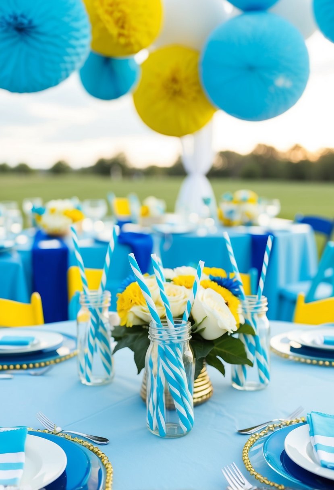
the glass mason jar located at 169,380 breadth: 5.0 cm.
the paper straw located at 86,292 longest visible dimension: 19.8 cm.
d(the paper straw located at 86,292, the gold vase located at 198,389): 18.8 cm.
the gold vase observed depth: 92.1 cm.
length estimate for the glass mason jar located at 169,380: 12.7 cm.
